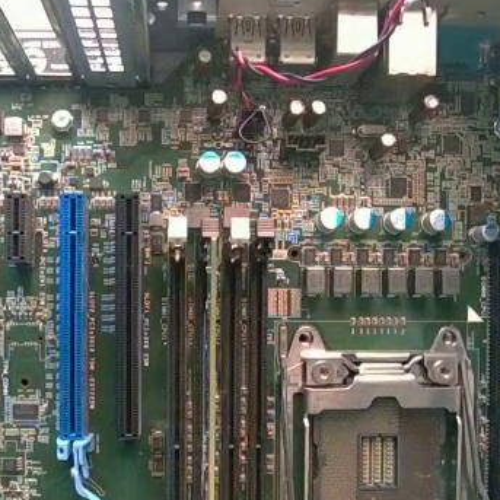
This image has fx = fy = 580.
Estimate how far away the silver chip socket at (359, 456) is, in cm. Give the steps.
True size ≈ 7.1 cm
Edge pixels: (282, 455), (466, 459)
Size in the image = √((466 - 282)² + (459 - 455)²) = 184 px
Depth = focal length · true size / size in the image = 580 · 7.1 / 184 = 22.4 cm
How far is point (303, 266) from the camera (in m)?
0.223
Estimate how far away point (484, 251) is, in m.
0.225
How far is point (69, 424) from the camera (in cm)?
21.2
